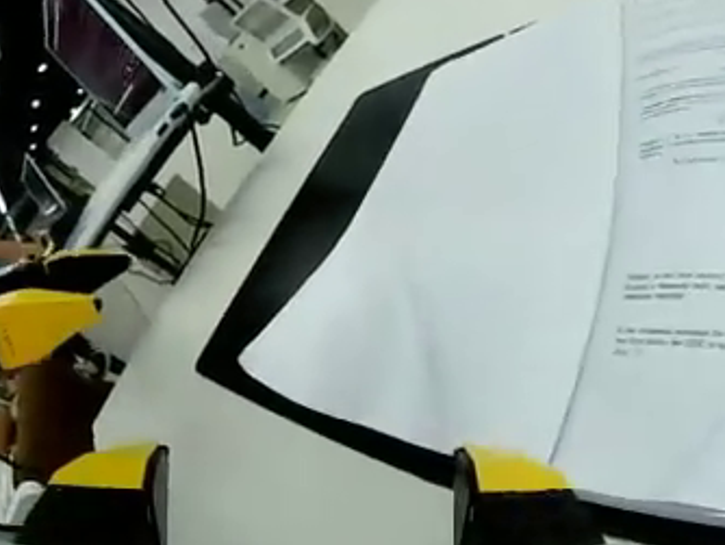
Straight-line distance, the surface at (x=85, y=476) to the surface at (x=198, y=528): 7.1 inches.
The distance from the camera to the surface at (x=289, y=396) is 9.2 inches.
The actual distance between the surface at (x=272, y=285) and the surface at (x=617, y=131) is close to 10.0 inches.
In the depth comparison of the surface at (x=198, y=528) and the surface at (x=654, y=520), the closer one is the surface at (x=654, y=520).
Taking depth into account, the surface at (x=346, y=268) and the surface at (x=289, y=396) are 3.4 inches apart.
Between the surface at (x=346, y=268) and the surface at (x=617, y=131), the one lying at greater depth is the surface at (x=346, y=268).
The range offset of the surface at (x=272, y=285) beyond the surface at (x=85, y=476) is 10.3 inches.
